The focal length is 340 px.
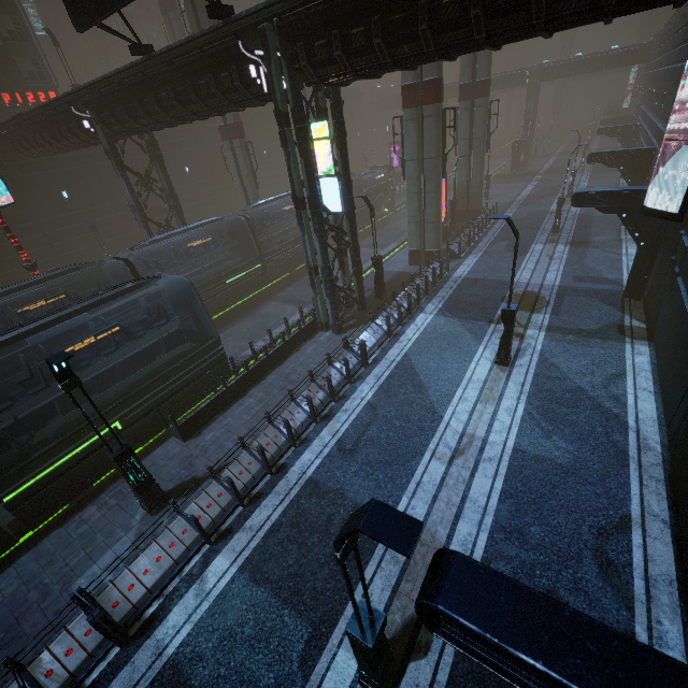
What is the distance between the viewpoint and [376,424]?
11953mm

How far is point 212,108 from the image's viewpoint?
1474 centimetres

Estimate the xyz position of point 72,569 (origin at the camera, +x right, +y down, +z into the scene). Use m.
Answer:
(-7.20, 5.97, 9.12)

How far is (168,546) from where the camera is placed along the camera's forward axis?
8.71 meters

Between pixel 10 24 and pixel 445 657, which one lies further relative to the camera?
pixel 10 24

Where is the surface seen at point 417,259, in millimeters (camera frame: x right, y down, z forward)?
(4990, -5719, 23312)

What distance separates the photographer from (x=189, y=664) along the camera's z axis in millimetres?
7074

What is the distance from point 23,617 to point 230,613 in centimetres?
523

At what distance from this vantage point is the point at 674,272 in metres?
11.9

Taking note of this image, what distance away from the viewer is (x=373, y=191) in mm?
35031

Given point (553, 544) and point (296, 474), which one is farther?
point (296, 474)

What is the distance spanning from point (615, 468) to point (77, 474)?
1591 cm

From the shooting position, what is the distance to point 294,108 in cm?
1243

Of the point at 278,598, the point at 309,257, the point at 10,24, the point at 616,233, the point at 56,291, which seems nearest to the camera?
the point at 278,598

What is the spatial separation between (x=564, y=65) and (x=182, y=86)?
5511 centimetres

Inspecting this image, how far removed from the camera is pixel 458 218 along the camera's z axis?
101ft

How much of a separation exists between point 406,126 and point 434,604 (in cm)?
2210

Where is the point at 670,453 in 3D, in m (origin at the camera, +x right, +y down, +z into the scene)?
(8.91, 2.98, 9.40)

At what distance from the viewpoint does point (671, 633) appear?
21.2 ft

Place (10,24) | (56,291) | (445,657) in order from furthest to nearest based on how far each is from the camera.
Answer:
(10,24) > (56,291) > (445,657)

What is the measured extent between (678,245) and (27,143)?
36724 mm

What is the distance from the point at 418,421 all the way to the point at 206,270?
17692 mm
